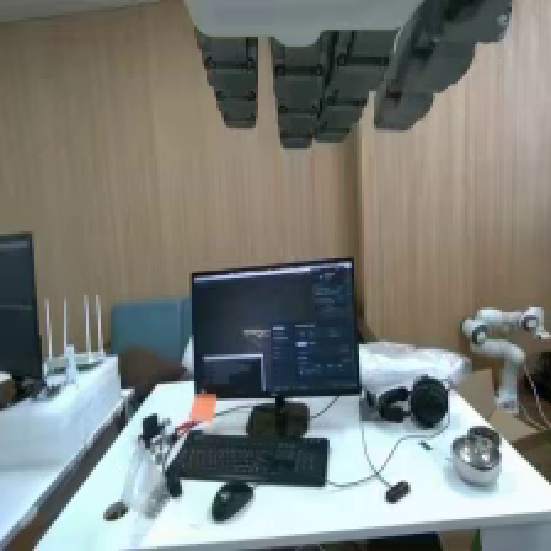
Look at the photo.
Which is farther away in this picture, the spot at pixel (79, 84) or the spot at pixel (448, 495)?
The spot at pixel (79, 84)
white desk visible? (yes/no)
Yes
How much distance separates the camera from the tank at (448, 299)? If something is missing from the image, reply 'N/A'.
N/A
